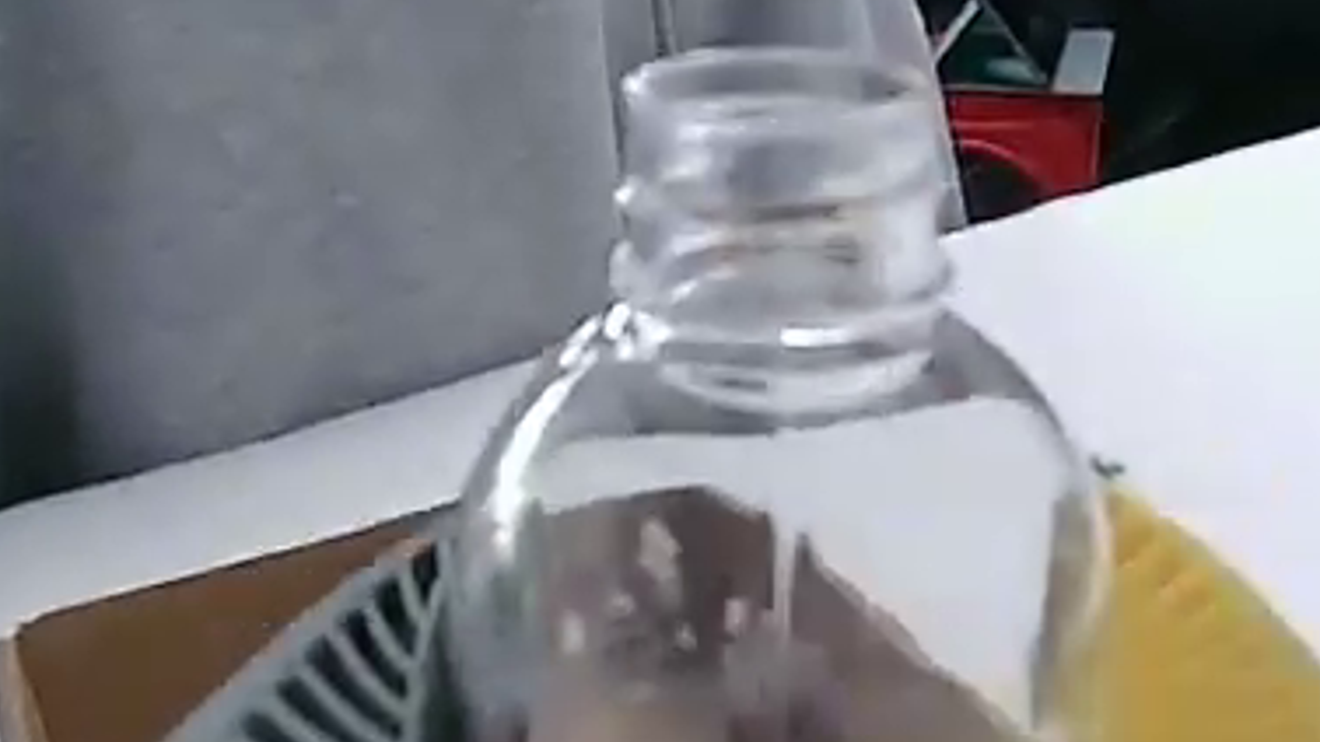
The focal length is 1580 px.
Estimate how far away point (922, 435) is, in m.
0.101
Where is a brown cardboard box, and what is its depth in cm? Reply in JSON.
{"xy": [99, 677], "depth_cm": 32.3}
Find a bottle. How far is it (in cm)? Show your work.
Location: (786, 537)
Edges: (456, 561), (1104, 561)
Apparent size = 1104 − 456 = 648 px
Physical size ≈ 4.3 cm
Depth = focal length × physical size ÷ apparent size = 1580 × 4.3 ÷ 648 = 10.5 cm
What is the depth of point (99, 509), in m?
0.439
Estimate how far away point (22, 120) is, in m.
0.443
